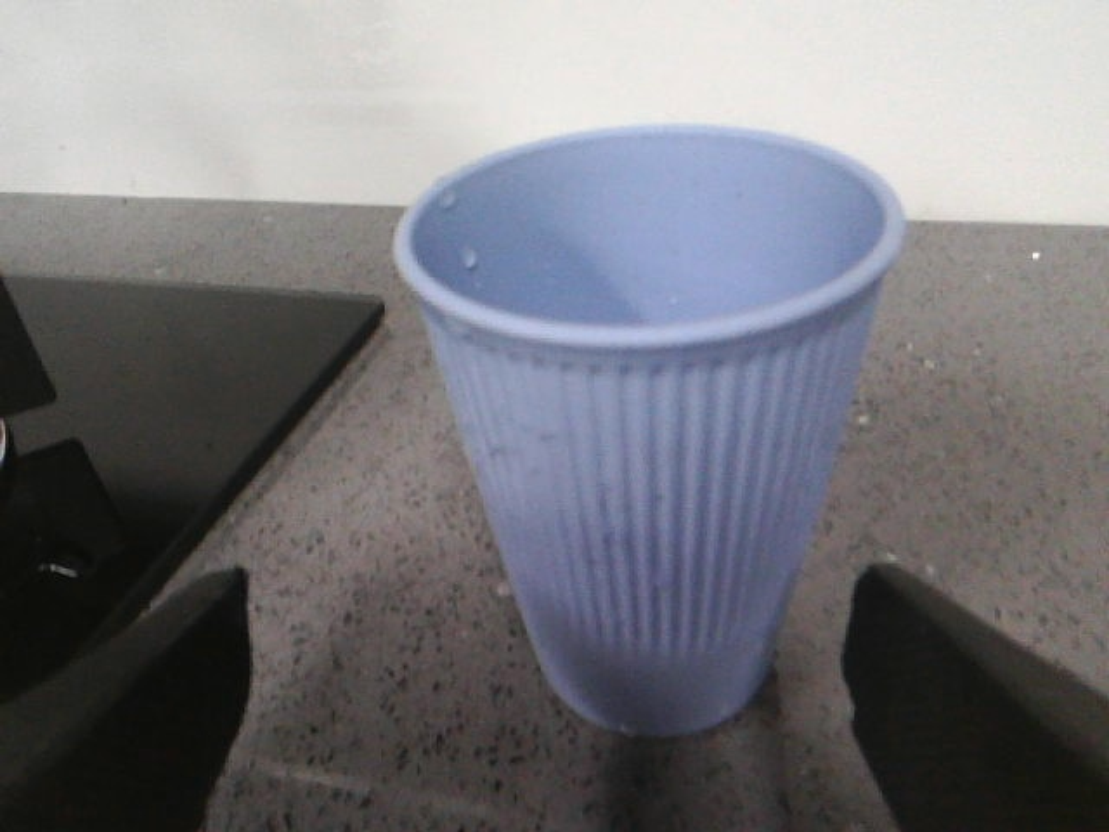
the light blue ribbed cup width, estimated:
7.0 centimeters
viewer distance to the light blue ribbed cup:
18.6 centimeters
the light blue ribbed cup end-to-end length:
10.9 centimeters
